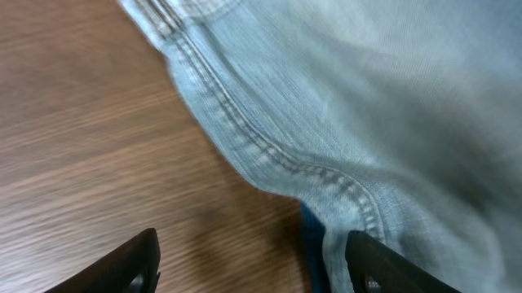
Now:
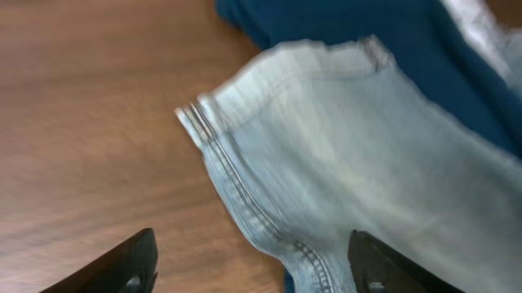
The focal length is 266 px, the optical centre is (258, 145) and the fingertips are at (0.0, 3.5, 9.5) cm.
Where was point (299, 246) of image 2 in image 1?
[330, 177]
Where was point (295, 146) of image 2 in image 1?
[308, 38]
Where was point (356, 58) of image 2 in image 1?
out of view
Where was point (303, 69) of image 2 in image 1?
out of view
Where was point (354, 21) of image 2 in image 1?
out of view
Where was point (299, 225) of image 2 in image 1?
[319, 152]
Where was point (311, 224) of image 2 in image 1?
[335, 150]
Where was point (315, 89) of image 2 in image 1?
out of view
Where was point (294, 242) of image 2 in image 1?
[319, 172]
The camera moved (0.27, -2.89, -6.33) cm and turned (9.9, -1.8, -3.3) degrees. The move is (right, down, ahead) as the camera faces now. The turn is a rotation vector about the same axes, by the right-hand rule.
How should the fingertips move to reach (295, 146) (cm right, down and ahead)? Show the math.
In image 1: (308, 38)
Lens distortion: small
Corrected for the turn = (308, 38) rotated by (-9.9, 1.8, 3.3) degrees = (318, 91)
Parallax in y = 91 - 146 = -55 px
Pixels from centre = 91 - 145 = -54 px
Depth = (focal length · move down - pixels from centre · move ahead) / parallax = (266 · (-2.89) - (-54) · (-6.33)) / (-55) = (-768.74 - 341.82) / (-55) = -1110.56 / (-55) = 20.2 cm
Right of the camera = (x - centre x) · depth / focal length = (295 - 258) · 20.2 / 266 = 2.8 cm
Down from the camera = (y - centre y) · depth / focal length = (146 - 145) · 20.2 / 266 = 0.1 cm
Offset = (right, down, depth) - fingertips = (2.8, 0.1, 20.2) - (0.0, 3.5, 9.5) = (2.8, -3.4, 10.7) cm
Would the fingertips close on that exact spot? no
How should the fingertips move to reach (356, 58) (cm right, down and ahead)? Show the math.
In image 1: out of view, so can't triangulate
Depth ≈ 22.9 cm
Right of the camera = (x - centre x) · depth / focal length = (356 - 258) · 22.9 / 266 = 8.4 cm
Down from the camera = (y - centre y) · depth / focal length = (58 - 145) · 22.9 / 266 = -7.5 cm
Offset = (right, down, depth) - fingertips = (8.4, -7.5, 22.9) - (0.0, 3.5, 9.5) = (8.4, -11.0, 13.4) cm
Would the fingertips close on that exact spot? no
